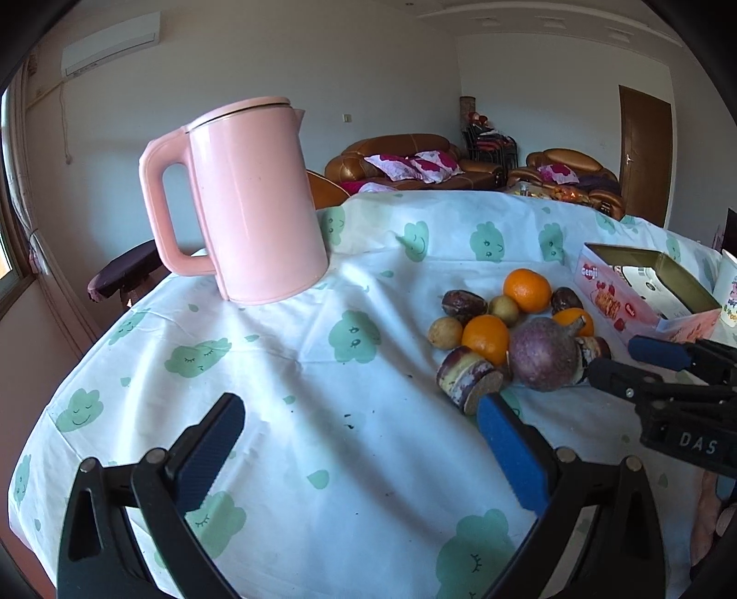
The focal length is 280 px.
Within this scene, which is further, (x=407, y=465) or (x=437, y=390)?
(x=437, y=390)

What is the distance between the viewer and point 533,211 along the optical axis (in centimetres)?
30.5

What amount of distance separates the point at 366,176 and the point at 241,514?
252.0 cm

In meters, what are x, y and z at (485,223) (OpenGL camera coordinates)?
(0.162, 0.118, -0.324)

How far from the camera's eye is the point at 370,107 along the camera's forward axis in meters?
2.46

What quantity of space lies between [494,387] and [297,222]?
243 millimetres

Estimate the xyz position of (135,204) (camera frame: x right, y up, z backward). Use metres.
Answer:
(-1.644, 0.812, -1.455)

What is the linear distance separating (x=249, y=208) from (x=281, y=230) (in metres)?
0.04

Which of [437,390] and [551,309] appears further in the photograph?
[551,309]

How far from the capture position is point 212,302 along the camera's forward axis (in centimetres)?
30.0

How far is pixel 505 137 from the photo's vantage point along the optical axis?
3.15 metres

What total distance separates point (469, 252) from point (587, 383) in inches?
8.41

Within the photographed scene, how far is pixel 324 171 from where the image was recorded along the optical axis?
8.012 ft

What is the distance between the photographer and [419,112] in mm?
2917

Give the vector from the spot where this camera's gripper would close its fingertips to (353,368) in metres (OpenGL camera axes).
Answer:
(-0.004, -0.003, -0.066)

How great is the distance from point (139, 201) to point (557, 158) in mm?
4603

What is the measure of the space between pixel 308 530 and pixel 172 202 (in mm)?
2280

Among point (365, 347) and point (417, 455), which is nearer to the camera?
point (417, 455)

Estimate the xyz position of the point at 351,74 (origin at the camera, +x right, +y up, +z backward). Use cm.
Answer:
(-9.0, 248.5, -212.6)

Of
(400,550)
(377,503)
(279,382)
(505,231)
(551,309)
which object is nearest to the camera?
(400,550)

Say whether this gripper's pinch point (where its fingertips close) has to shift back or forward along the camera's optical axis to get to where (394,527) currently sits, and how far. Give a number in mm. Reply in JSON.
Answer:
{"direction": "back", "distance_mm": 23}

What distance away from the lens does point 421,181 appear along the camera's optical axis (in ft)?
7.18

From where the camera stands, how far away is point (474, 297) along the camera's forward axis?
210 mm

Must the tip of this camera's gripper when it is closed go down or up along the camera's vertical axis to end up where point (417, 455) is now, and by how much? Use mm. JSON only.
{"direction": "down", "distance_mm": 42}

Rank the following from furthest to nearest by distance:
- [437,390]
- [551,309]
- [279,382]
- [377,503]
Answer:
1. [551,309]
2. [279,382]
3. [437,390]
4. [377,503]

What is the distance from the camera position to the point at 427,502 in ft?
0.38

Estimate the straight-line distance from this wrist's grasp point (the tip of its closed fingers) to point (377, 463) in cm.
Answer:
4.8
